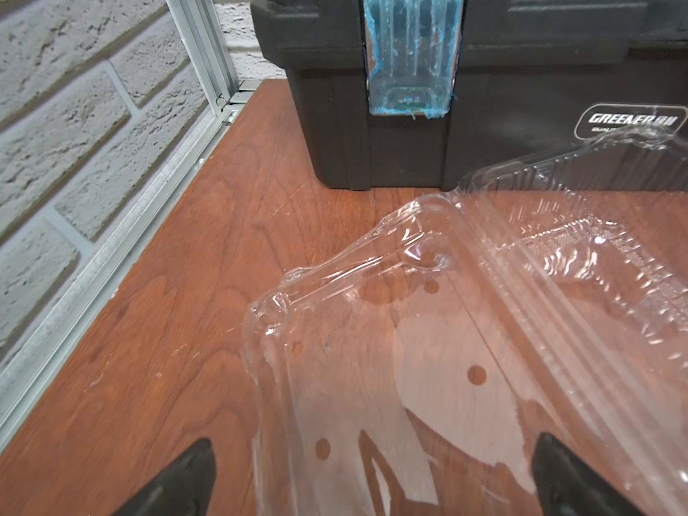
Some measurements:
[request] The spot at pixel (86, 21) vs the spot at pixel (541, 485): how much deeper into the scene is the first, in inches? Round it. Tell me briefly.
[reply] That's about 8 inches.
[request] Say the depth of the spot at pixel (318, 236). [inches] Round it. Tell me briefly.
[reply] Around 9 inches.
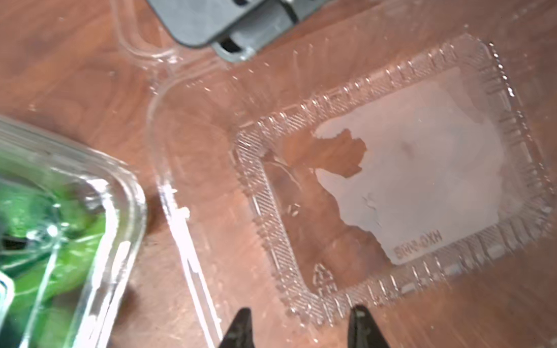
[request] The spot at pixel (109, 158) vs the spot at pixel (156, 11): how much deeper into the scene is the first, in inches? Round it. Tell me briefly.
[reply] That's about 4 inches.
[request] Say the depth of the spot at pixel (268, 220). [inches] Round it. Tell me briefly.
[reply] Around 6 inches.
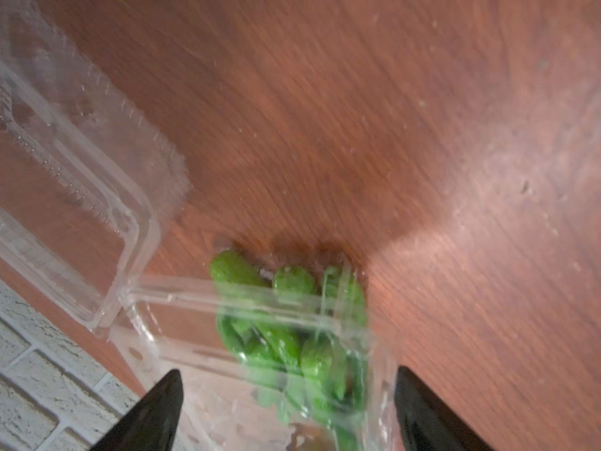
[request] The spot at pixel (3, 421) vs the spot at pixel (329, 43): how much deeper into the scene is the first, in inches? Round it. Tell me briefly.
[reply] That's about 12 inches.
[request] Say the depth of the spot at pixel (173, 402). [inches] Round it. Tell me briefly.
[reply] Around 3 inches.
